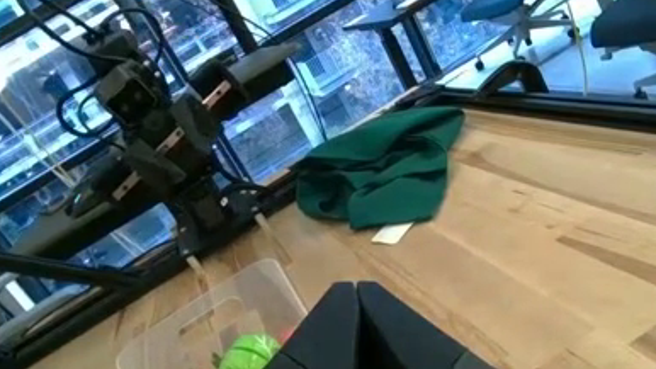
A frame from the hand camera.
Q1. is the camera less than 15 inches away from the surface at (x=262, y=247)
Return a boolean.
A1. False

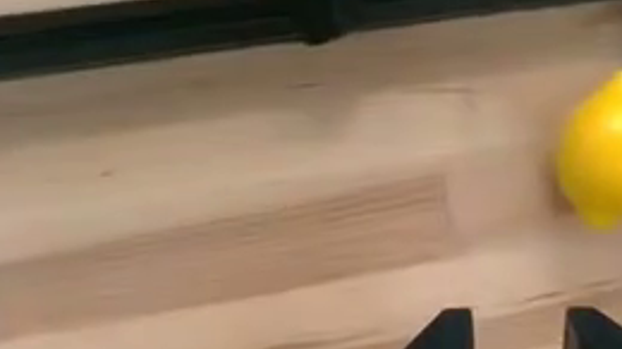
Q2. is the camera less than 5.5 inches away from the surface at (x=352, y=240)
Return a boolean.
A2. False

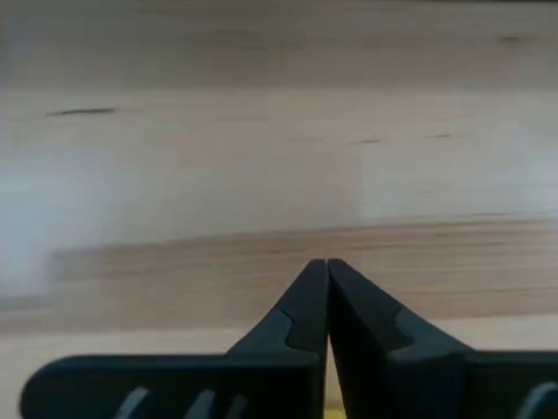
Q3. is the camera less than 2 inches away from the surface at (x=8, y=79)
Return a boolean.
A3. False

